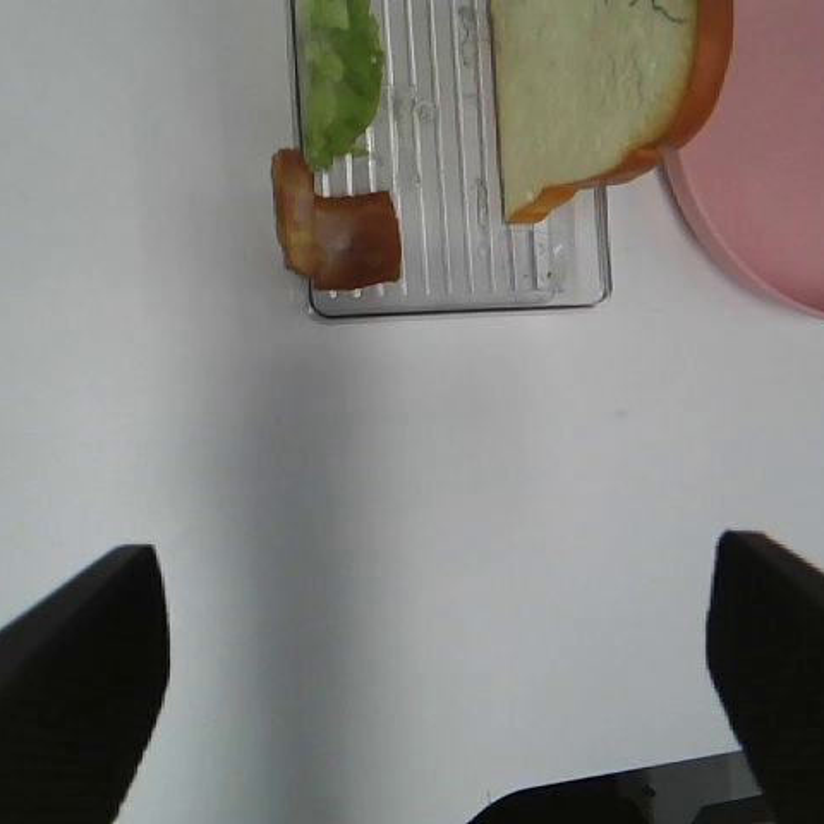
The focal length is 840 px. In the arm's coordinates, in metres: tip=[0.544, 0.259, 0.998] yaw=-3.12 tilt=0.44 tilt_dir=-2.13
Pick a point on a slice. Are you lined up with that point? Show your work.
Slice: at (605, 81)
Spot straight below the gripper: (269, 443)
Offset right in the image ≈ 0.119 m
Offset up in the image ≈ 0.145 m
Image right, in the arm's axes = (cos(yaw), sin(yaw)) = (cos(-3.12), sin(-3.12)) = (-1.000, -0.022)
Image up, in the arm's axes = (-sin(yaw), cos(yaw)) = (0.022, -1.000)
Move = offset right × image right + offset up × image up = 0.119 × (-1.000, -0.022) + 0.145 × (0.022, -1.000) = (-0.116, -0.148) m
Target = tip + move = (0.544, 0.259) + (-0.116, -0.148) = (0.428, 0.111) m
Distance to move = √((-0.116)² + (-0.148)²) = 0.188 m
Lined up (within 0.02 m)? 0.188 ≥ 0.02, so no
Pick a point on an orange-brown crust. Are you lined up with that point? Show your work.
Orange-brown crust: at (713, 35)
Spot straight below the gripper: (269, 443)
Offset right in the image ≈ 0.133 m
Offset up in the image ≈ 0.146 m
Image right, in the arm's axes = (cos(yaw), sin(yaw)) = (cos(-3.12), sin(-3.12)) = (-1.000, -0.022)
Image up, in the arm's axes = (-sin(yaw), cos(yaw)) = (0.022, -1.000)
Move = offset right × image right + offset up × image up = 0.133 × (-1.000, -0.022) + 0.146 × (0.022, -1.000) = (-0.130, -0.149) m
Target = tip + move = (0.544, 0.259) + (-0.130, -0.149) = (0.414, 0.110) m
Distance to move = √((-0.130)² + (-0.149)²) = 0.198 m
Lined up (within 0.02 m)? 0.198 ≥ 0.02, so no
